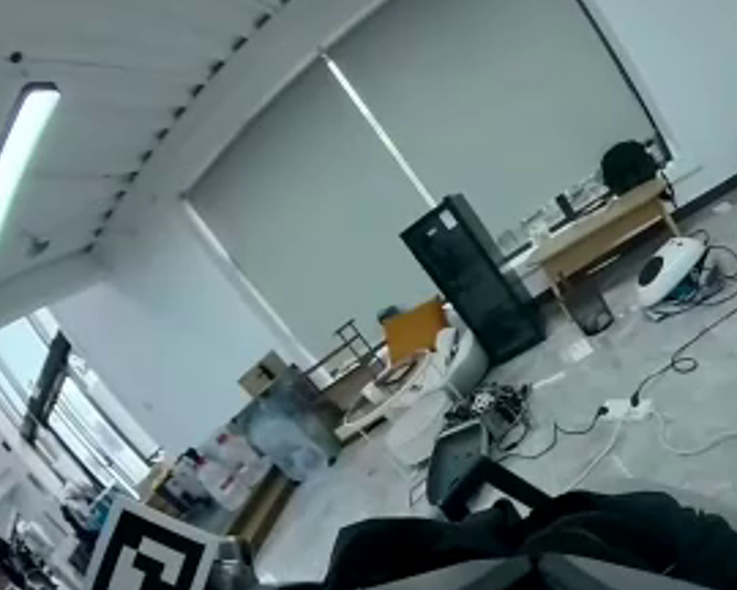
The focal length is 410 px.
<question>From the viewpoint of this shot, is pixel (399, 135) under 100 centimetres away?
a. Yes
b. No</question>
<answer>b.</answer>
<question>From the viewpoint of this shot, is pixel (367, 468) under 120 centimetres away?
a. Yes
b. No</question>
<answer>b.</answer>
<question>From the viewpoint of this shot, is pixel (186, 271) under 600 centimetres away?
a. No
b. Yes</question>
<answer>b.</answer>
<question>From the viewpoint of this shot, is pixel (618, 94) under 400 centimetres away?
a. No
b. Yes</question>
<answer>b.</answer>
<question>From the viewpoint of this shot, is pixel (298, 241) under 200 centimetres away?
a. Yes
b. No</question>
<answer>b.</answer>
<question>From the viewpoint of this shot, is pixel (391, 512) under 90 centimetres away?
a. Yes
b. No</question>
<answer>b.</answer>
